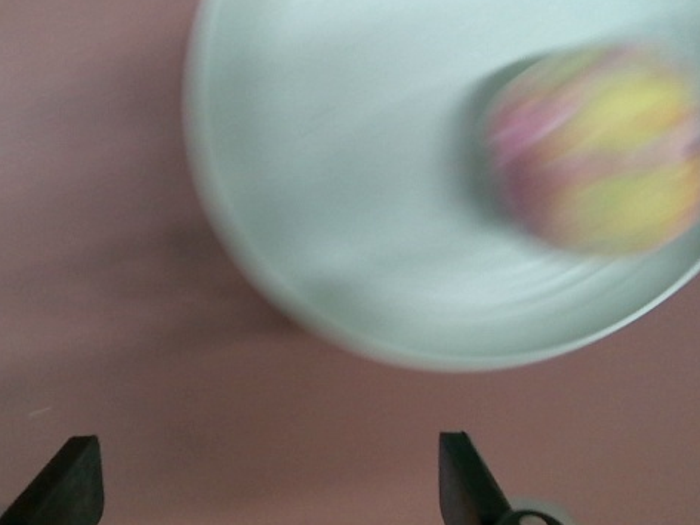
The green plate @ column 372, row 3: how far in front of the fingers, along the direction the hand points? Only counting the approach direction, the green plate is forward of the fingertip plane by 8.7 centimetres.
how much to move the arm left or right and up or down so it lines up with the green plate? Pointing the fingers straight at the green plate calls for a shift of 3.8 centimetres to the right and 14.5 centimetres up.
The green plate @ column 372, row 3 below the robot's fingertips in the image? No.
